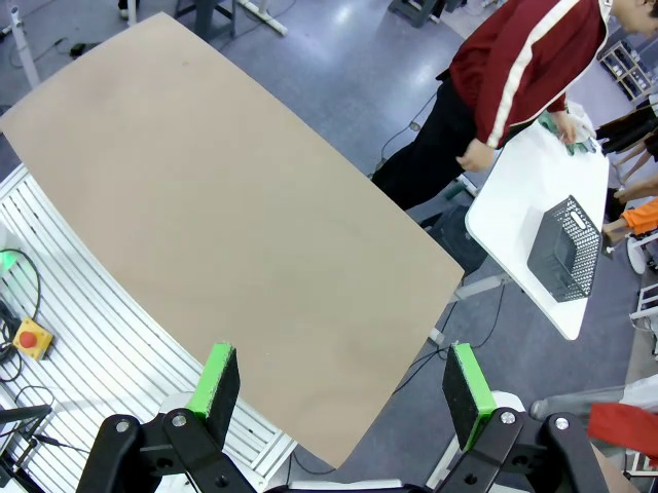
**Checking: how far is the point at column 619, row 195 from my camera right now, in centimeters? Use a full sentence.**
From the lens, the point at column 619, row 195 is about 282.7 cm away.

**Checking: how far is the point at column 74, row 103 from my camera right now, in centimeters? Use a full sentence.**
From the lens, the point at column 74, row 103 is about 72.8 cm away.

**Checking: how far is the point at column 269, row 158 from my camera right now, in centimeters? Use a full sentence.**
From the lens, the point at column 269, row 158 is about 86.1 cm away.

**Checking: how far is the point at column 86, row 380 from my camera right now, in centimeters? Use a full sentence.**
From the lens, the point at column 86, row 380 is about 69.5 cm away.

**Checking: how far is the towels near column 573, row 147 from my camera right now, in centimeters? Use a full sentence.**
From the lens, the towels near column 573, row 147 is about 139.2 cm away.

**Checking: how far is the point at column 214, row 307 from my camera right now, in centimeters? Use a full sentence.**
From the lens, the point at column 214, row 307 is about 71.9 cm away.

